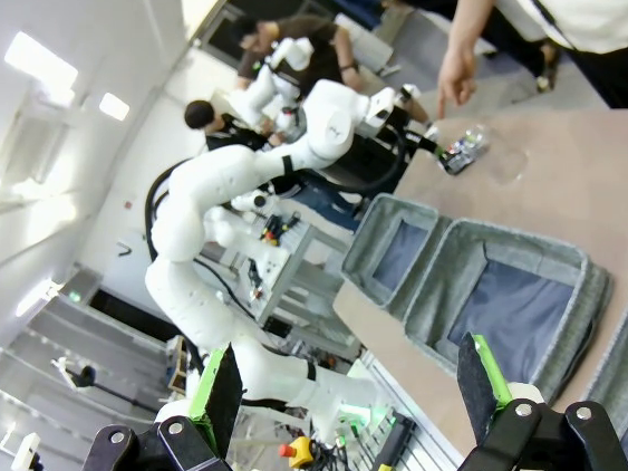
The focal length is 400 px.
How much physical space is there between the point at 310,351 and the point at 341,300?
5.704 ft

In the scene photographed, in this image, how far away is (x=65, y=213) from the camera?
4198 millimetres

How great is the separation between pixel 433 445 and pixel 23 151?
3.194 meters

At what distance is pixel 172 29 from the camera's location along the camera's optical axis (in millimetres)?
4797

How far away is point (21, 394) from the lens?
2.992 m

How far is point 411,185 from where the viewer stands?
1.045m

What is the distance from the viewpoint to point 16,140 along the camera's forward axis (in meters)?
2.301

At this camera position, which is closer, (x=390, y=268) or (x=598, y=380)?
(x=598, y=380)

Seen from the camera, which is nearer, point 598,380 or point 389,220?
point 598,380

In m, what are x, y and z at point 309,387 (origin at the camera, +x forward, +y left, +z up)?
(0.907, 0.012, -0.353)

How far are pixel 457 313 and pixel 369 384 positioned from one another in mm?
439

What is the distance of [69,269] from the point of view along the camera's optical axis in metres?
5.383

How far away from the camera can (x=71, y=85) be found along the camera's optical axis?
2820 mm

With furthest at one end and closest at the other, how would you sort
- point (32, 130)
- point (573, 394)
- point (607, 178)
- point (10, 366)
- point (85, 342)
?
point (85, 342), point (10, 366), point (32, 130), point (607, 178), point (573, 394)

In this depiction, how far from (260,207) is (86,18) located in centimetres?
210.1

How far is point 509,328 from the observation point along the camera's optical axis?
21.57 inches

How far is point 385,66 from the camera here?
4714 millimetres

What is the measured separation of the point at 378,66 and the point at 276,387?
15.260 ft

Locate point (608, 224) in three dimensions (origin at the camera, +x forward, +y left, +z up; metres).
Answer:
(0.466, -0.409, 0.017)

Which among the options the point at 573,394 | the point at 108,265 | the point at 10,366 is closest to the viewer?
the point at 573,394

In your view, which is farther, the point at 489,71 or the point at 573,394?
the point at 489,71

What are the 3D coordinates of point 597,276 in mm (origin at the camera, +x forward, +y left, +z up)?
(404, -337, -47)

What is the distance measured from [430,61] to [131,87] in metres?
3.529
